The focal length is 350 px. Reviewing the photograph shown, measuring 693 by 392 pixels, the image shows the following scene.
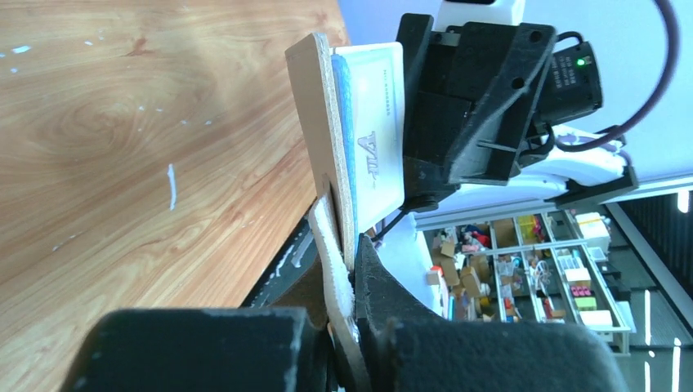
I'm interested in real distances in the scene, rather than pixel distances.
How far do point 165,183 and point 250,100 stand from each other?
143mm

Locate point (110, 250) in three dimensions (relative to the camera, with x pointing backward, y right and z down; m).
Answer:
(-0.203, -0.141, 0.030)

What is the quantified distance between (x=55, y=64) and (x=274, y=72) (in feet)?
0.773

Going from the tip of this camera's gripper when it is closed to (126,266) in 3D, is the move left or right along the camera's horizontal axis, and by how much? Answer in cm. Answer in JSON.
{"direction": "left", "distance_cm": 13.5}

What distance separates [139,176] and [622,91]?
805 millimetres

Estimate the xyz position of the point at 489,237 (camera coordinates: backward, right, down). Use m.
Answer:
(-5.620, 2.170, 0.602)

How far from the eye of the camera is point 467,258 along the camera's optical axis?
527.0cm

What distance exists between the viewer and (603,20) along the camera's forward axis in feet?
1.999

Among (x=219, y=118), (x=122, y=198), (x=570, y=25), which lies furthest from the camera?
(x=570, y=25)

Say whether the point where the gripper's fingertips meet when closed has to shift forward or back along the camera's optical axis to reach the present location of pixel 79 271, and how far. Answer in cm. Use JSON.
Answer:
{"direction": "forward", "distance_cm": 3.7}

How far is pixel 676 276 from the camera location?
13.162 feet

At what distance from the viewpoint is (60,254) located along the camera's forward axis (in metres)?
0.180

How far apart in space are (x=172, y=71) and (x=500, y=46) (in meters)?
0.234

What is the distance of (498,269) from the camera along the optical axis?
5.052 m

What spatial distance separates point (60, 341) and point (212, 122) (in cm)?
18.8

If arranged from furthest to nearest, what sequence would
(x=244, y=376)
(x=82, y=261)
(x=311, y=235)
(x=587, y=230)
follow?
(x=587, y=230) > (x=311, y=235) > (x=82, y=261) > (x=244, y=376)

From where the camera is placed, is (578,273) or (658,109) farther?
(578,273)

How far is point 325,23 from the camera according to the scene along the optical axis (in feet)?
1.924

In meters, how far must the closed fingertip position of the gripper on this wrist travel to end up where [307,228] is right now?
0.272

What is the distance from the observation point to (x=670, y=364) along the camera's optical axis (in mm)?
3667

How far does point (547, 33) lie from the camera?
0.198 m

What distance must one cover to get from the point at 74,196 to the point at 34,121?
0.042 metres

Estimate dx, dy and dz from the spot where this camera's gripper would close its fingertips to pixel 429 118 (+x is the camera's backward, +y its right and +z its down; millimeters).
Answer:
(-51, 45, -64)

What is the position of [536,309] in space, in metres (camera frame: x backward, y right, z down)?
(-4.407, 2.307, 1.379)

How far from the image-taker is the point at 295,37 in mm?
473

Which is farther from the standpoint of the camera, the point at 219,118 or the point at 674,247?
the point at 674,247

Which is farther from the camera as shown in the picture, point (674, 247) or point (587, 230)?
point (587, 230)
